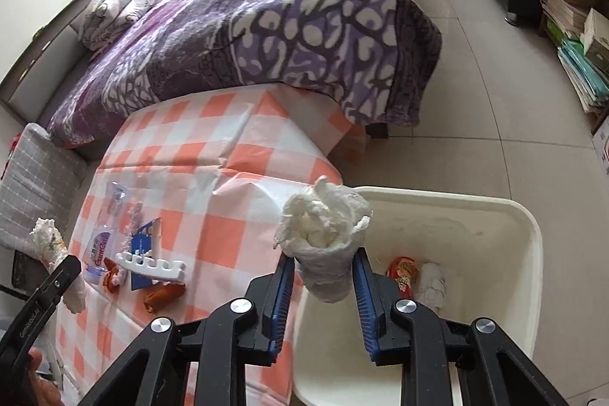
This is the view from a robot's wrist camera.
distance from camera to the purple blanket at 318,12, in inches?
Looks like 13.3 inches.
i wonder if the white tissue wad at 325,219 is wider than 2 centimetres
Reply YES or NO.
YES.
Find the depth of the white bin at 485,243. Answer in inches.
Looks like 11.1 inches.
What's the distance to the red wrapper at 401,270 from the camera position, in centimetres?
Close to 41.5 centimetres.
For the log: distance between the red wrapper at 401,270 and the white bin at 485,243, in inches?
Around 6.5 inches.
